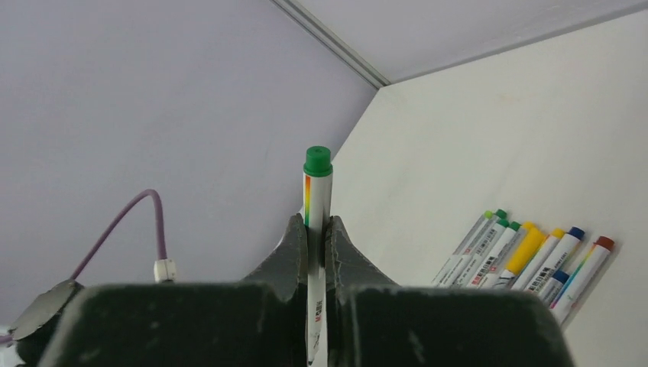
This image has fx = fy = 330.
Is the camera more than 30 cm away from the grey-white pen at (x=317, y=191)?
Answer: no
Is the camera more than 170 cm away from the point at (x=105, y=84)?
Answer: no
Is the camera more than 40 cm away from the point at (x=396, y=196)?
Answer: yes
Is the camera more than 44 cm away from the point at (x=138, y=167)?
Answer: yes
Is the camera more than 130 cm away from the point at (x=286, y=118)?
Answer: no
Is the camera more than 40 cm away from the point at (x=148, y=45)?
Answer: yes
